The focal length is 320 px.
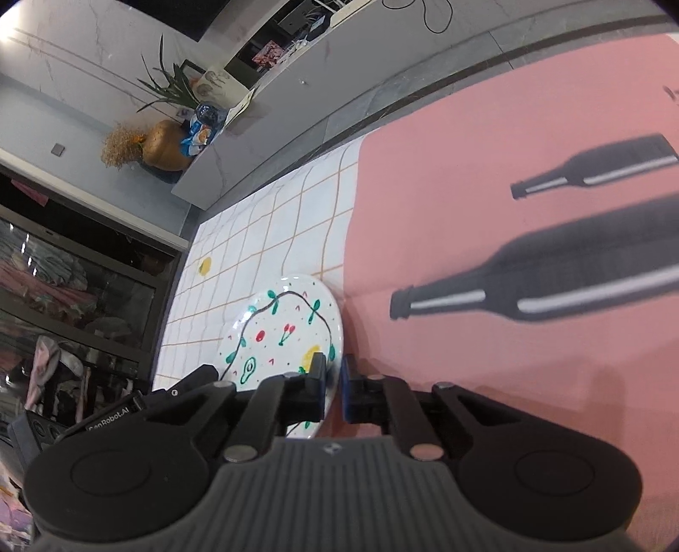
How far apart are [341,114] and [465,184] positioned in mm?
1173

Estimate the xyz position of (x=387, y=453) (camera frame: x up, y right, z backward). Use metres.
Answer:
(-0.033, 0.011, -0.057)

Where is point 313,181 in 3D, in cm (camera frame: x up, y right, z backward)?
(9.1, -1.8, -26.8)

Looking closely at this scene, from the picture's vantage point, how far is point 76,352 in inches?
57.23

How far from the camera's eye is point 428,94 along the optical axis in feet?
2.638

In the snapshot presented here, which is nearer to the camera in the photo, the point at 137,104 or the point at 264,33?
the point at 264,33

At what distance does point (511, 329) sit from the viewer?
0.368ft

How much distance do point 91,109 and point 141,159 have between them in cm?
55.5

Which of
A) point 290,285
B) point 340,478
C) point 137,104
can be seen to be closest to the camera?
point 340,478

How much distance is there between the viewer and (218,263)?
36.4 centimetres

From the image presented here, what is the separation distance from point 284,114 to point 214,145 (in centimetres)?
45.1

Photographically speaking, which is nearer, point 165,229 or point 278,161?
point 278,161

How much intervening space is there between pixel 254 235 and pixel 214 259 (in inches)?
3.69

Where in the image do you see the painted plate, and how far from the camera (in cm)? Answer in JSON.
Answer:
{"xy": [284, 335], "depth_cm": 18.7}

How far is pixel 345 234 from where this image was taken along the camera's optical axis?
207mm

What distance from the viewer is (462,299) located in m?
0.133

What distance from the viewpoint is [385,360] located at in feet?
0.496

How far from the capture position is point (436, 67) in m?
0.824
